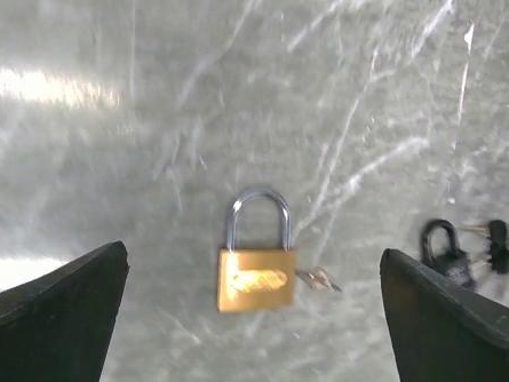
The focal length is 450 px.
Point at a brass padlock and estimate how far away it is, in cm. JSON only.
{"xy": [255, 276], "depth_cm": 36.5}
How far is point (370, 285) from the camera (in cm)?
43.3
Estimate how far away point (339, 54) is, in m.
0.383
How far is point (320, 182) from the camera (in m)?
0.395
